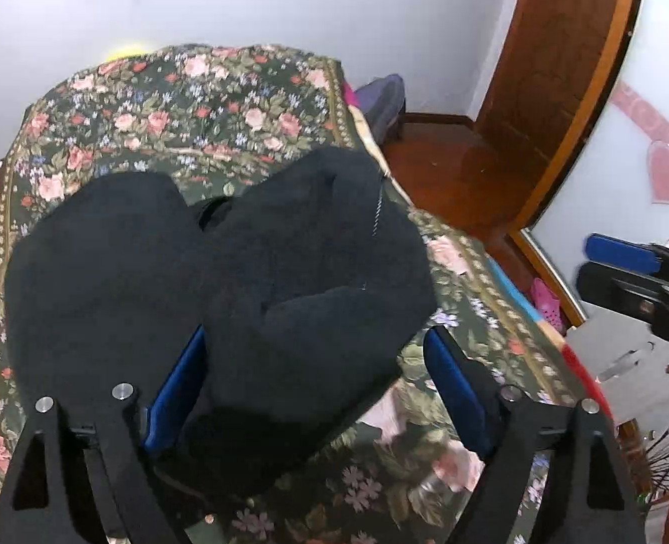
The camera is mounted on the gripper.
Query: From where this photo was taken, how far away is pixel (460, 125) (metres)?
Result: 1.923 m
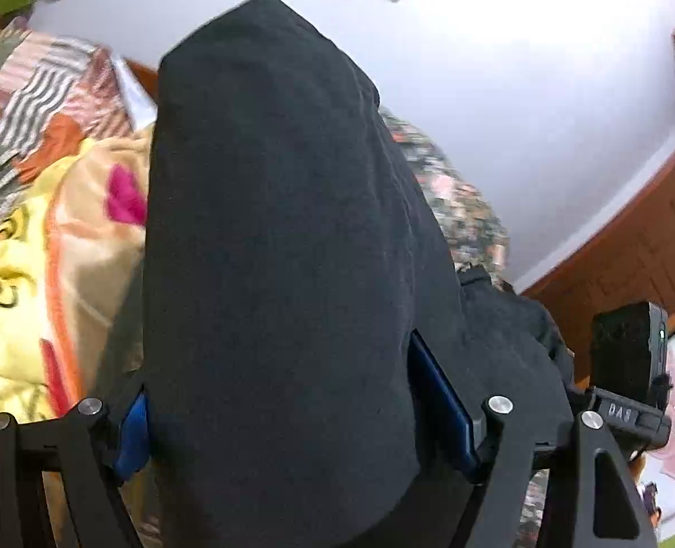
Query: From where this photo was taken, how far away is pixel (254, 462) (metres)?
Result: 0.069 m
